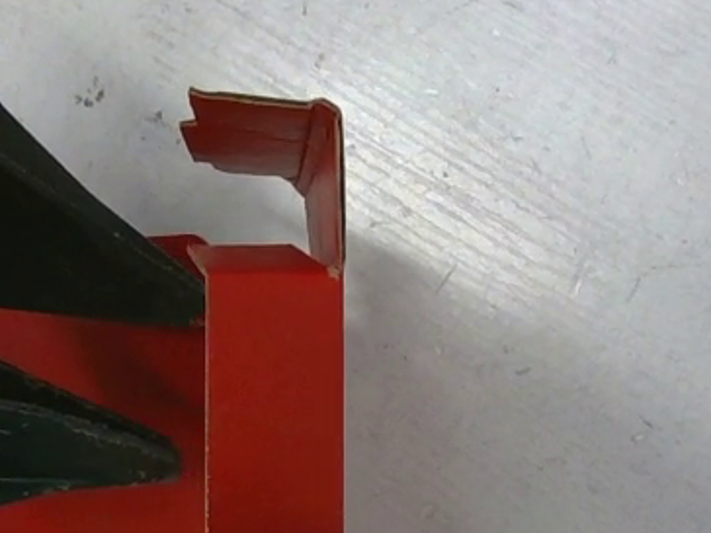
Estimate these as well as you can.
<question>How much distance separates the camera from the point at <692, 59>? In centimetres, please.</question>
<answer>About 21.9 centimeters.</answer>
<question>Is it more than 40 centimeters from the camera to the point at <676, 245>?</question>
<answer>No.</answer>
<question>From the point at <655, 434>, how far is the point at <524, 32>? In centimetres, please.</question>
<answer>11.7 centimeters or so.</answer>
